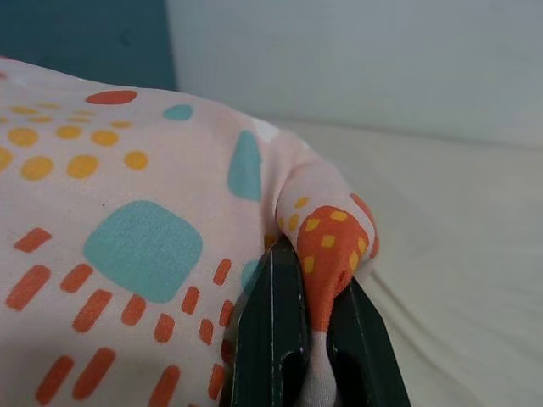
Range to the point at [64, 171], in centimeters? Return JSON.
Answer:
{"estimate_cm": 8.0}
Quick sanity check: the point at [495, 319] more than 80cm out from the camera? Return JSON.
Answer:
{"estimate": false}
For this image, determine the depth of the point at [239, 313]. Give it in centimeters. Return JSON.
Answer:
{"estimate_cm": 8.2}
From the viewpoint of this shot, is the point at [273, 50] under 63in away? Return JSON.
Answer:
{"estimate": true}
